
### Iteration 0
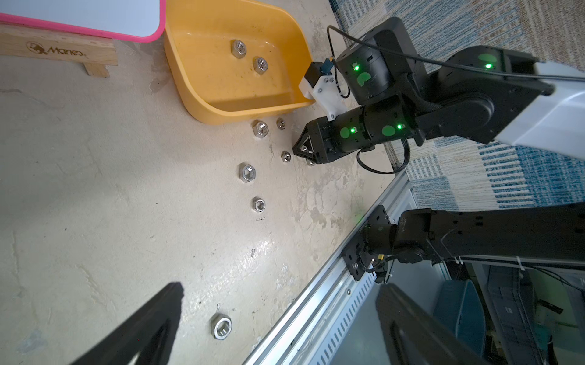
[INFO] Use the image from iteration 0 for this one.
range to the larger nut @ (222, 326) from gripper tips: 23.3 cm.

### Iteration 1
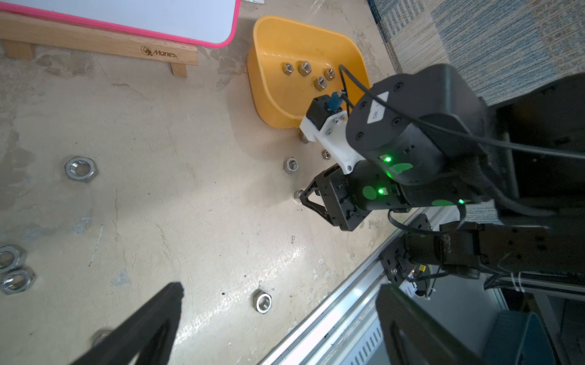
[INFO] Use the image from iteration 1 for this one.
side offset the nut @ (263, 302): Left by 2.8 cm.
